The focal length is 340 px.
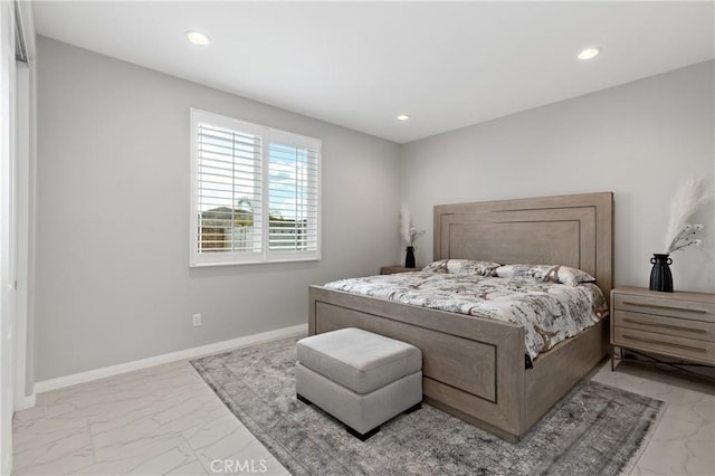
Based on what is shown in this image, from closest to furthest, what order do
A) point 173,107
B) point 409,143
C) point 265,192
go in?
1. point 173,107
2. point 265,192
3. point 409,143

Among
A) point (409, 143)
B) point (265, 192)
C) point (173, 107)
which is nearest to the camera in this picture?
point (173, 107)

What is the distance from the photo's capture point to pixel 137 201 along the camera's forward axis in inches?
116

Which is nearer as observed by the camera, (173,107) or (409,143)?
(173,107)

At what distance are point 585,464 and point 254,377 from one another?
7.38ft

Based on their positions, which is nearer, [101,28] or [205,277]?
[101,28]

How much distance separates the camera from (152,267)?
3.03m

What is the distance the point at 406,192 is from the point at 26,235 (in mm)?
4325

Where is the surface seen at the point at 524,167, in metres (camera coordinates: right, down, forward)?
(1.98, -0.84, 4.01)

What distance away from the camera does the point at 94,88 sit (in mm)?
2754

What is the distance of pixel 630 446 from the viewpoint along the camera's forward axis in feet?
6.15

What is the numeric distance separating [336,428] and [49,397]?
213 cm

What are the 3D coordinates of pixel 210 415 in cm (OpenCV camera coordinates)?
(-96, 115, 220)

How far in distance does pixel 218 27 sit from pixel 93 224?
1832mm

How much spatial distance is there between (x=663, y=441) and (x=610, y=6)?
2669 millimetres

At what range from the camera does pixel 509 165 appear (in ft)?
13.6

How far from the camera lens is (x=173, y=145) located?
3.14 meters

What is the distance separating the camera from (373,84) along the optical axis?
330 centimetres

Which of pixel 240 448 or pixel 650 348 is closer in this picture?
pixel 240 448

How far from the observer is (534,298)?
7.80ft

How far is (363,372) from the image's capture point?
1.92 m

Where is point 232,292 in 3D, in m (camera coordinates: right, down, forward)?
(-1.30, 0.57, 3.54)

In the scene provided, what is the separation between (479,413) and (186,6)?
3.15 meters
